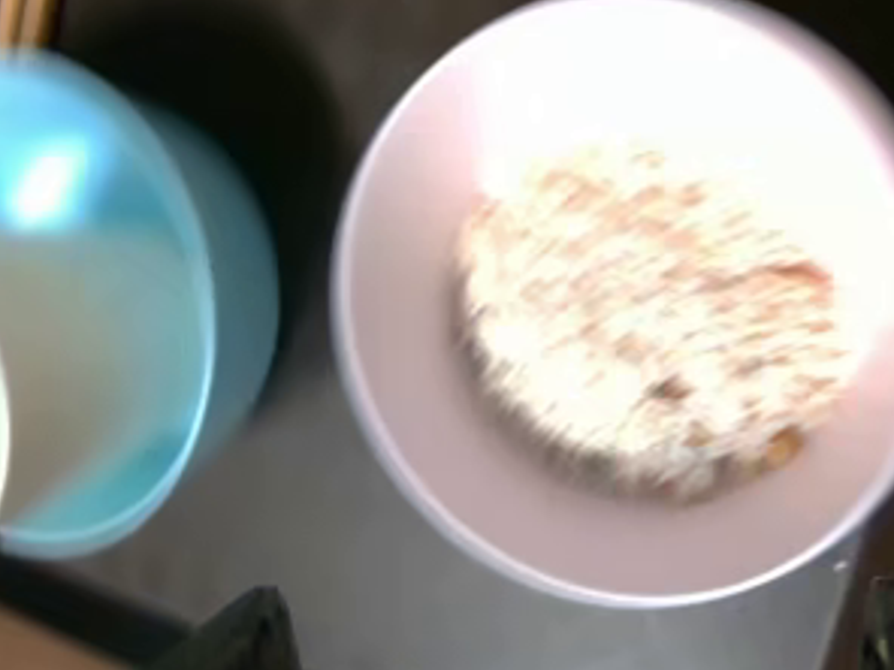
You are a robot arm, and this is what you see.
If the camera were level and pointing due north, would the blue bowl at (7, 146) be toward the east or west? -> west
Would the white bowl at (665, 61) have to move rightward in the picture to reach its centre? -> no
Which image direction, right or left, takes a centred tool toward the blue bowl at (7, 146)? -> left
